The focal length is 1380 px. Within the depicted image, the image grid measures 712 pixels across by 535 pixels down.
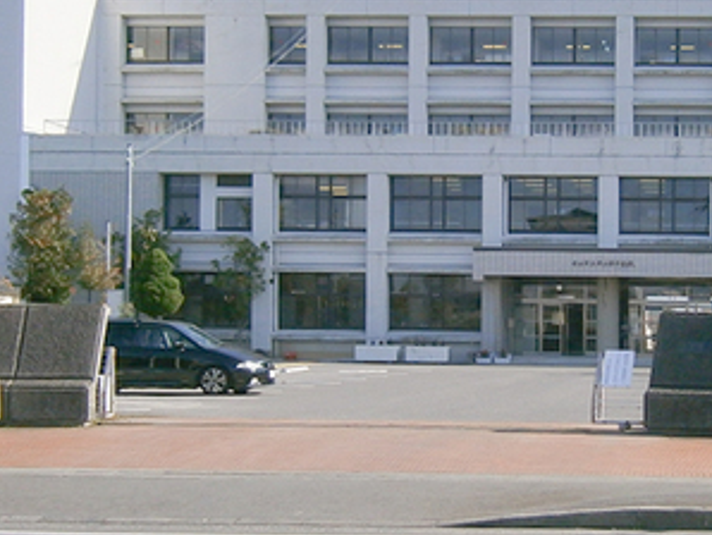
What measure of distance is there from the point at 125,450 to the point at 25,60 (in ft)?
125

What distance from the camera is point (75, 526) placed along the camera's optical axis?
46.0 ft

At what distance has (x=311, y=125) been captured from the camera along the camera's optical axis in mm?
61641

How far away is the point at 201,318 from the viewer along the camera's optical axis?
5769 cm

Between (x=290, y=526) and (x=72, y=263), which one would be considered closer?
(x=290, y=526)

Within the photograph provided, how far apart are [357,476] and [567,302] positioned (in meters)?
41.3

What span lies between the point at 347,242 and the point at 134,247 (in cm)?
882

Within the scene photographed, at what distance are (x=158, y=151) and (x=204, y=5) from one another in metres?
9.09

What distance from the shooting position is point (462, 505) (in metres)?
14.7

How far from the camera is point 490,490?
15.5m

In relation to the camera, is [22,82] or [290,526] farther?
[22,82]

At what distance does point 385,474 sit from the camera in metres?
16.9

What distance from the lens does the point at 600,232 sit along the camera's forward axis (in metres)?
56.2

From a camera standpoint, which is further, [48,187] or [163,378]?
[48,187]

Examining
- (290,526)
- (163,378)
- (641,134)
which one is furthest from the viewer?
(641,134)

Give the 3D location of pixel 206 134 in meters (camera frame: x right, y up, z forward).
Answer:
(-6.20, 5.52, 57.50)

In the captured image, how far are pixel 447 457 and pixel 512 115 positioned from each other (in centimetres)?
4374

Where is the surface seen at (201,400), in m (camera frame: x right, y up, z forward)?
(-3.30, -2.84, 29.82)

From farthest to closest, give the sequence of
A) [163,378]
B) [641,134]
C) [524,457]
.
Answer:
[641,134] → [163,378] → [524,457]

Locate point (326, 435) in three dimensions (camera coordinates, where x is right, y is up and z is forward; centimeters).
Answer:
(-45, -257, 2118)

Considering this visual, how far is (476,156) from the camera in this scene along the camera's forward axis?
185 feet

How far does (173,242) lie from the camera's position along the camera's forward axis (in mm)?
57099

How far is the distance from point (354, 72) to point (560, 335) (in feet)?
49.4
